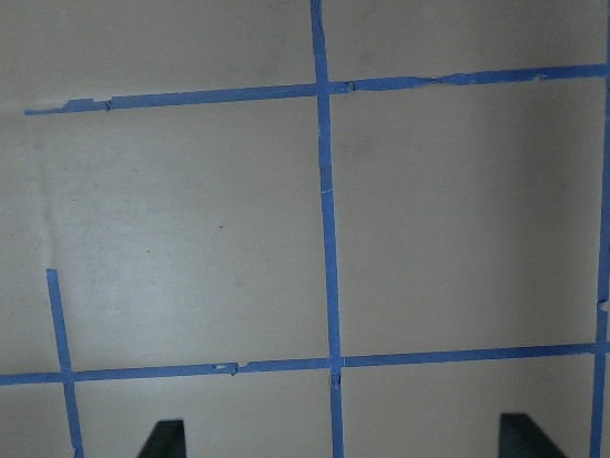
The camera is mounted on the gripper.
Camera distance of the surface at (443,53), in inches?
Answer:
It's about 16.8 inches away.
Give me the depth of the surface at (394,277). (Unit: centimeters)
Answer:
About 45.6 centimeters from the camera.
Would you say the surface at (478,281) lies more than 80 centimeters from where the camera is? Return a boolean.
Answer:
false
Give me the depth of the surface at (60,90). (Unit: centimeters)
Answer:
The surface at (60,90) sits about 43.1 centimeters away.
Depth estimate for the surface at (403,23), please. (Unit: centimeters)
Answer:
Around 42.4 centimeters.
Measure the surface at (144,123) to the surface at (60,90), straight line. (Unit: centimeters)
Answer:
That's roughly 7.4 centimeters.
